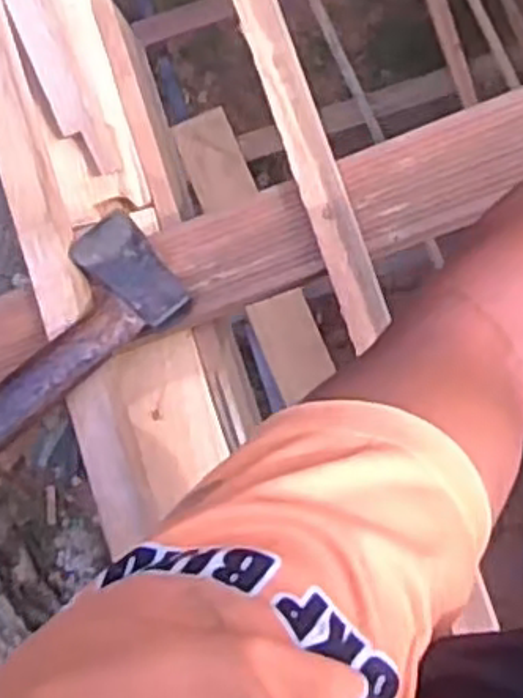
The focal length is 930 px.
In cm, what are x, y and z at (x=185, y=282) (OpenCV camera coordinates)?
(-5.5, -4.8, 66.5)

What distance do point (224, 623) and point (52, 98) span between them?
1.833 ft

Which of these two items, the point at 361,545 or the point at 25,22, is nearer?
the point at 361,545

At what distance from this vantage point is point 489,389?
39.1cm

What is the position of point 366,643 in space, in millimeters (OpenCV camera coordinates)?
(31, 86, 284)

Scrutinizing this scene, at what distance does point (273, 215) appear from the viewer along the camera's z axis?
0.67 metres

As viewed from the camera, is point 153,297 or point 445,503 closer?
point 445,503

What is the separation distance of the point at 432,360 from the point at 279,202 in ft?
0.99

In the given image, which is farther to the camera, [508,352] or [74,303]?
[74,303]

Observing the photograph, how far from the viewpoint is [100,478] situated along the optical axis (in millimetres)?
661

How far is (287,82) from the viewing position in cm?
63.1

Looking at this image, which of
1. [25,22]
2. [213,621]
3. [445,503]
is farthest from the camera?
[25,22]

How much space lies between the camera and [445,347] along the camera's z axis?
1.277 feet

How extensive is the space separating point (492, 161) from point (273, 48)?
0.17 m

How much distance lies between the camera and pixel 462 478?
13.24 inches

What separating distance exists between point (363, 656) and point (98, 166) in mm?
530

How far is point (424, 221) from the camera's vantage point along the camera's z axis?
629 millimetres

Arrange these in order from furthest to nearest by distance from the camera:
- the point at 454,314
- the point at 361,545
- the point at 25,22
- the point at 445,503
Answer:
the point at 25,22 > the point at 454,314 > the point at 445,503 > the point at 361,545

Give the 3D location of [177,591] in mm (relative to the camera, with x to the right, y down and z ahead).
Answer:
(-24, 68, 268)

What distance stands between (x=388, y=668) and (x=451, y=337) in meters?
0.15

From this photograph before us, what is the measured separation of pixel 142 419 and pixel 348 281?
0.695 ft

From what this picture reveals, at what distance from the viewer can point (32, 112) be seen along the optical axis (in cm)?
68.6

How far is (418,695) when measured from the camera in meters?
0.30
